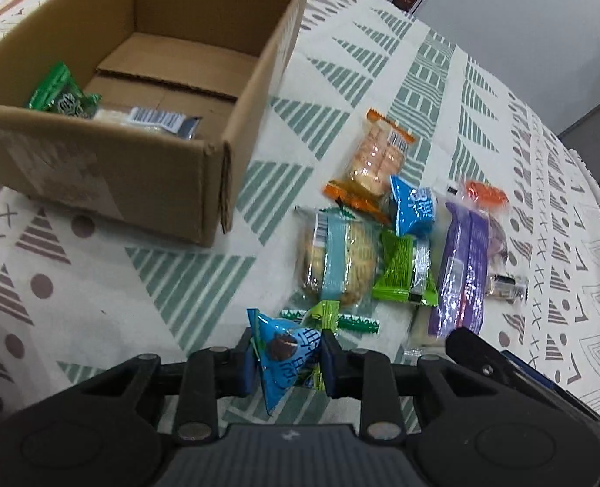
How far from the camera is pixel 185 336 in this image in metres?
0.164

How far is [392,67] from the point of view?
0.340 m

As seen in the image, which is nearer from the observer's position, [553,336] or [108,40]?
[108,40]

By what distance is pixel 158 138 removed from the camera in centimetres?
9.0

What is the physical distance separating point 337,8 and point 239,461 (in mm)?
498

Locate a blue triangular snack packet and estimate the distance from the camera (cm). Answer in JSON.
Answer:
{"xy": [287, 354], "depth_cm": 12.7}

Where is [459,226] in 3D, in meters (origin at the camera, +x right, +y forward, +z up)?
(0.115, 0.214, 0.013)

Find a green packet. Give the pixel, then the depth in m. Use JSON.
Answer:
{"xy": [63, 95], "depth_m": 0.141}

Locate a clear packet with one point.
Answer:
(154, 121)

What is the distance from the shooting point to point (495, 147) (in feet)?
1.135

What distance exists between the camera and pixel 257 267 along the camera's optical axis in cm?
19.0

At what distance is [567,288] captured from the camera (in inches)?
11.73

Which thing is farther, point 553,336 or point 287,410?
point 553,336

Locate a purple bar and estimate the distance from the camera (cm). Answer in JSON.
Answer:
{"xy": [460, 270], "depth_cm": 20.1}

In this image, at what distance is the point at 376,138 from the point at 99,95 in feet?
0.684

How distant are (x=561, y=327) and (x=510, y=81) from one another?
1384 mm

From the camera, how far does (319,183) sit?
0.227 meters

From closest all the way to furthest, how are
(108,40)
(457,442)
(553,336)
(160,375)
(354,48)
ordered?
(457,442), (160,375), (108,40), (553,336), (354,48)

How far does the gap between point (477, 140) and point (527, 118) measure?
22.9 cm

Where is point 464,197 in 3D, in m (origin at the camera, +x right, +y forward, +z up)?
(0.158, 0.282, 0.046)

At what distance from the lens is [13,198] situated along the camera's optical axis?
154 millimetres

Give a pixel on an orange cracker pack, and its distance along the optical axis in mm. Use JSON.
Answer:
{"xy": [376, 156], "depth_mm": 229}

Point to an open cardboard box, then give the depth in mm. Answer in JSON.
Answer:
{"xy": [119, 178], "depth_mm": 113}
